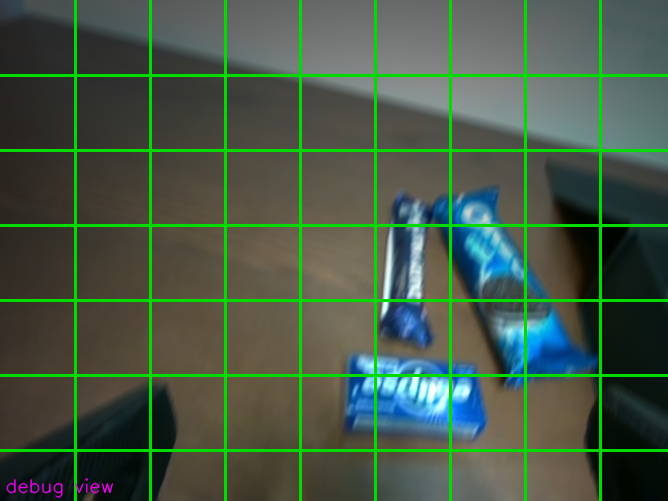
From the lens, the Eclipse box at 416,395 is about 24.3 cm away.
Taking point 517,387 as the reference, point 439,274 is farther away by 7.0 cm.
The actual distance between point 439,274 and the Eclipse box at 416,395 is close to 12.9 cm.
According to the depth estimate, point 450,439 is 25.0 cm from the camera.
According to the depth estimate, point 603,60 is 51.6 cm from the camera.
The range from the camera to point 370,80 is 59.0 cm.
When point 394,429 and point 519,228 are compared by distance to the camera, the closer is point 394,429.
